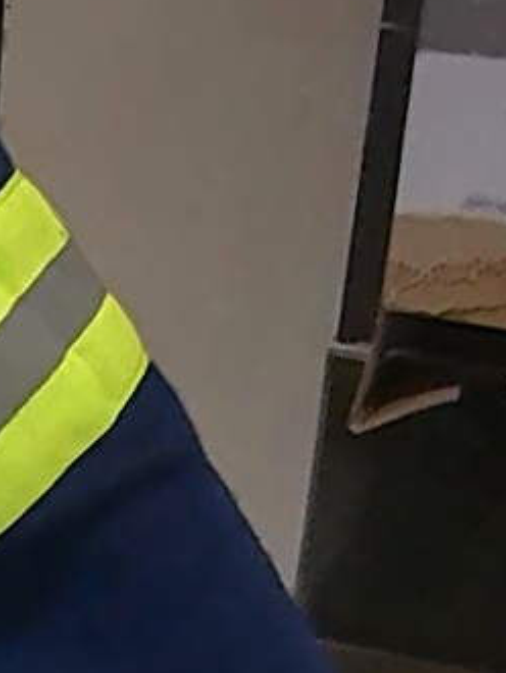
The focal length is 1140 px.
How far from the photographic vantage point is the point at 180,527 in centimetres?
25.7

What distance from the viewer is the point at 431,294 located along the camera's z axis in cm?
58.9

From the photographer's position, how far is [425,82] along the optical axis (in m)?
0.565

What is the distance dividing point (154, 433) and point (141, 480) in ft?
0.037

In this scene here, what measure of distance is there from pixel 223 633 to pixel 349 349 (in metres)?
0.461

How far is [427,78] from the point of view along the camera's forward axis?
22.23 inches

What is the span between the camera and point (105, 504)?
0.255 meters

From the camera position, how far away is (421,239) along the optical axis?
58.6 centimetres

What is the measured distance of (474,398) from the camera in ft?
2.501

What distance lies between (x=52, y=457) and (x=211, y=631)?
57mm

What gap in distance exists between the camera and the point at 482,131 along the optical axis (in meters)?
0.568

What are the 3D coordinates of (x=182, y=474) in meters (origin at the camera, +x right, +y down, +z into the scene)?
(-0.016, 0.032, 0.260)

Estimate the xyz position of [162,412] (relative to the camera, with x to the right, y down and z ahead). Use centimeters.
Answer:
(-2.1, 1.8, 26.2)

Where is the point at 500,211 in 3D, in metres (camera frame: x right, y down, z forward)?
(0.123, -0.062, 0.568)

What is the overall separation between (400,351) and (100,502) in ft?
1.687

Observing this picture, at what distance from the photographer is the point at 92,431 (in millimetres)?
238

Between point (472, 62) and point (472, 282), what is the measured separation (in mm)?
106
